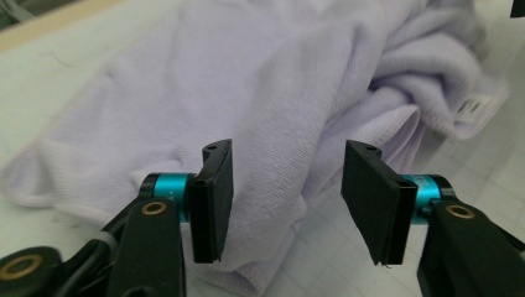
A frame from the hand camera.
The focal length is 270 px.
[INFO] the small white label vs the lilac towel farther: the lilac towel
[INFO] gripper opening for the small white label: 1.2 cm
